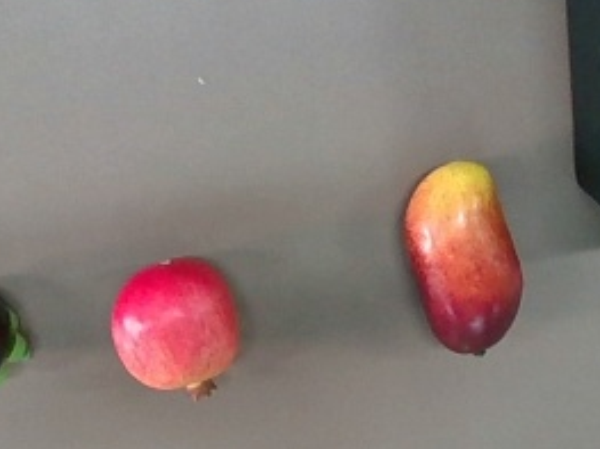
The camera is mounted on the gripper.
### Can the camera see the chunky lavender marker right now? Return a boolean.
false

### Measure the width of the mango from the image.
63 mm

